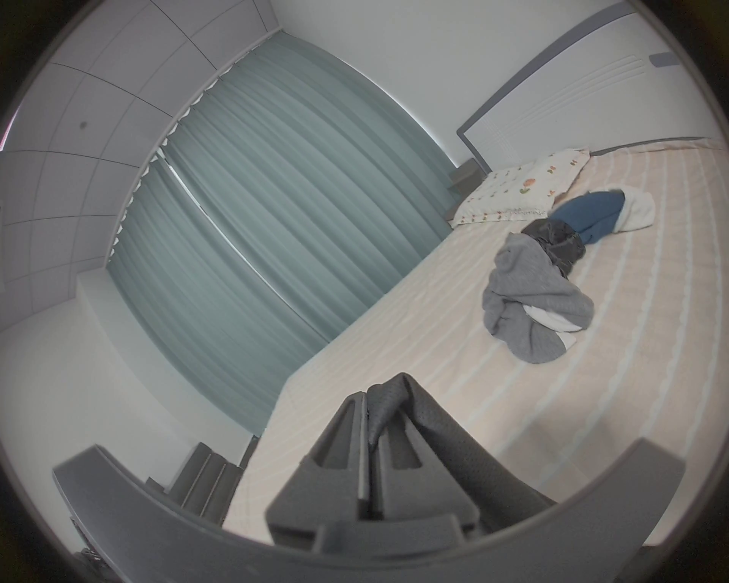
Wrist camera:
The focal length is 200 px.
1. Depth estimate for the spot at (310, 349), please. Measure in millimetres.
1599
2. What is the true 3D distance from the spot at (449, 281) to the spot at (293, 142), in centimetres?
146.4
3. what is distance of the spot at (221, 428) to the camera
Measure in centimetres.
160.3
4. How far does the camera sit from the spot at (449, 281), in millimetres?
706
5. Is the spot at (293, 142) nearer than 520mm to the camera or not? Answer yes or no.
No
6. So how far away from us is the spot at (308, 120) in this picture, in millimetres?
1171
